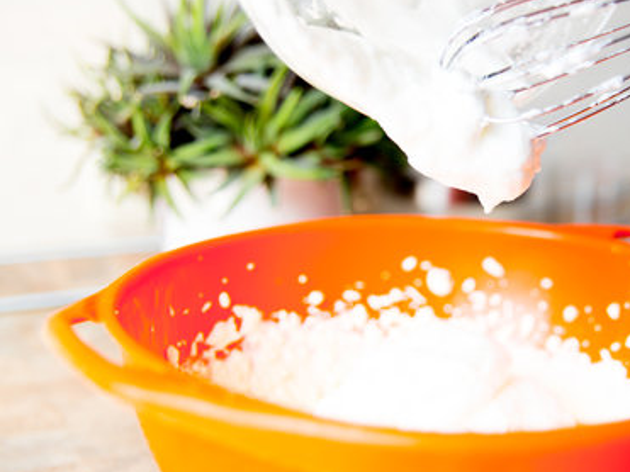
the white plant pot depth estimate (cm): 66.1
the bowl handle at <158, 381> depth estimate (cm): 40.5
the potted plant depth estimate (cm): 65.6
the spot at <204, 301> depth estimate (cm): 52.9
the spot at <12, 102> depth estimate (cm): 71.0
